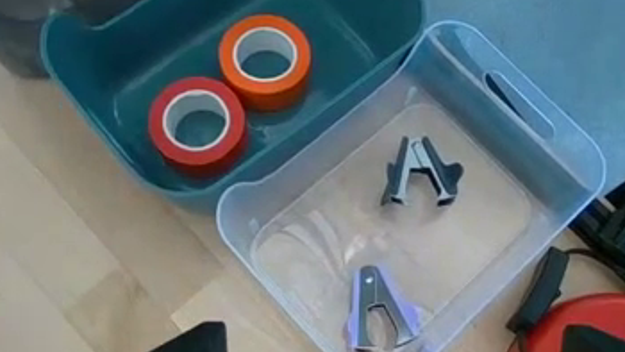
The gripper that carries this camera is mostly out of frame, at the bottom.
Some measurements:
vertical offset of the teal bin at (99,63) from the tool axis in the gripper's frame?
Move 0.038 m up.

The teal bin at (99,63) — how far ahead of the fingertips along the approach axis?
That'd be 0.281 m.

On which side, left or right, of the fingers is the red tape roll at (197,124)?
From what I can see, left.

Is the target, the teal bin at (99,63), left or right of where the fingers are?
Easy: left.

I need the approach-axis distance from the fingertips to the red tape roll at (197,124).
0.300 m or so.

